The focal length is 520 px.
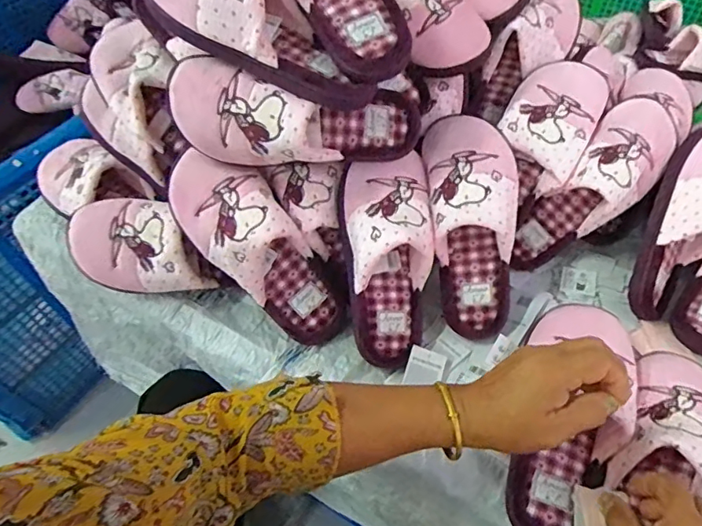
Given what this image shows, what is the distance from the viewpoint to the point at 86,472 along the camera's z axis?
0.291 metres

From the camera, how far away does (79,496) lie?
0.866 ft

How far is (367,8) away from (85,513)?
1.450ft

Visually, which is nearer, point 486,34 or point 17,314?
point 486,34

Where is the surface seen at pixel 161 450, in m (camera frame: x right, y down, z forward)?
(-0.119, 0.118, 0.333)

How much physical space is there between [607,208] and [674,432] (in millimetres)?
249

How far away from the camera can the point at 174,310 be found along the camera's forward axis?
1.983 feet

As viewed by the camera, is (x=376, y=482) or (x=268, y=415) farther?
(x=376, y=482)

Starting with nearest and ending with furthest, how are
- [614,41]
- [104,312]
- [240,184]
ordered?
[240,184] < [104,312] < [614,41]

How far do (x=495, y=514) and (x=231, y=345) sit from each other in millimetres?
319

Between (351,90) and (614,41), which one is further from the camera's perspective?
(614,41)

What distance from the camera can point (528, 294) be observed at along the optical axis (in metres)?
0.608

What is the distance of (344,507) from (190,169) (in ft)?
1.721

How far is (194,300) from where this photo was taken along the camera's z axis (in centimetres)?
61.1

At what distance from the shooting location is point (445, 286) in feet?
1.883

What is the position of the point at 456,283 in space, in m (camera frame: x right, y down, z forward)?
(0.117, 0.022, 0.569)

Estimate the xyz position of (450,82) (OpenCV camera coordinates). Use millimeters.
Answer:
(117, -212, 605)

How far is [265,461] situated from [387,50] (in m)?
0.358

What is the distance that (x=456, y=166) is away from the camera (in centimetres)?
54.5

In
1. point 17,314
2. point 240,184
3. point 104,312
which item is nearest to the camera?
point 240,184

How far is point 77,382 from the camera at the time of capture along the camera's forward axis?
1.046 meters

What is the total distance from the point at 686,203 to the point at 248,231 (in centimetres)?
47.1

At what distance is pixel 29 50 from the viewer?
1.251m
